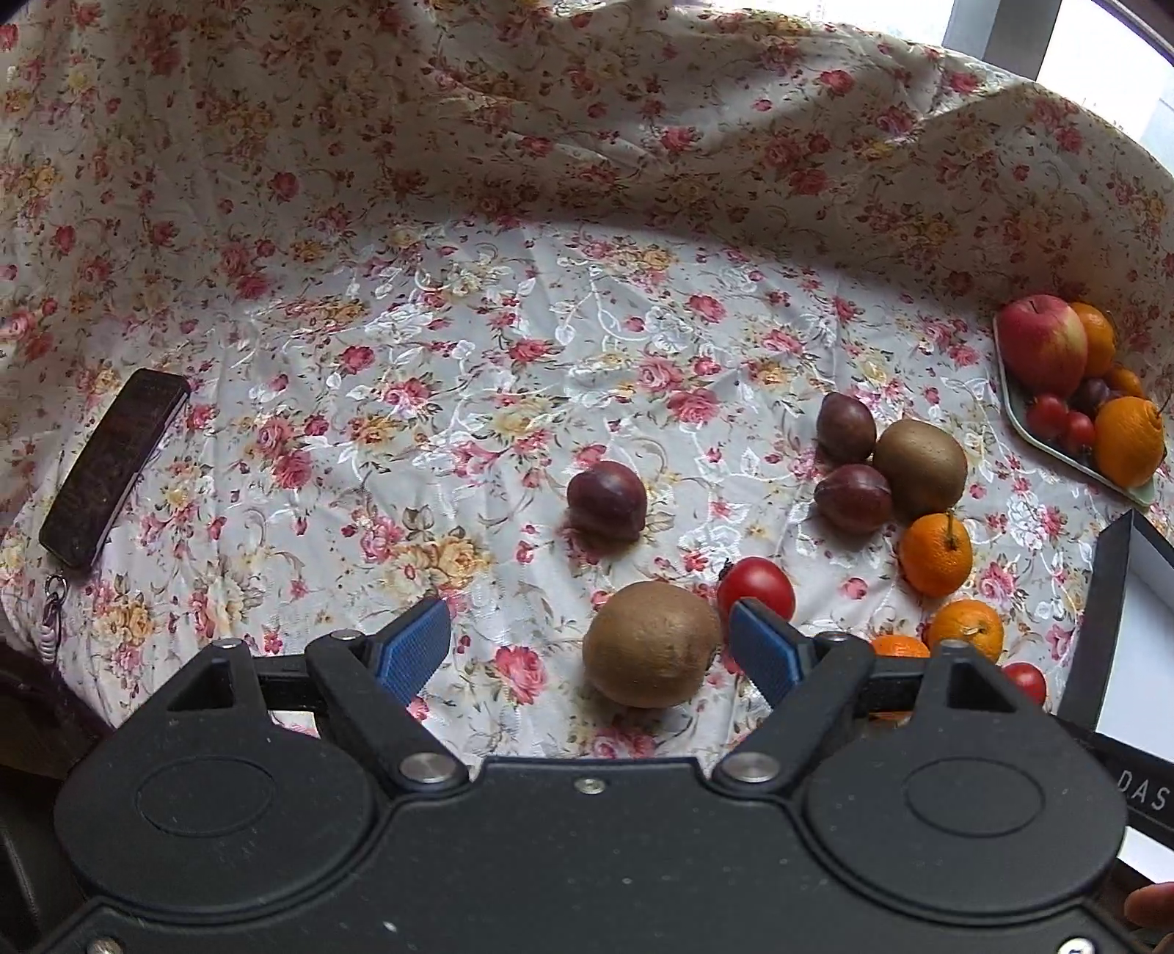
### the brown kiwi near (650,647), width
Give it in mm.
~48 mm

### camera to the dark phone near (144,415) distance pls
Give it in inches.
~11 in

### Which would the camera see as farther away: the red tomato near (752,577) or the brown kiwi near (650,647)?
the red tomato

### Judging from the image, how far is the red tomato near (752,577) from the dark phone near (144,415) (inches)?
~16 in

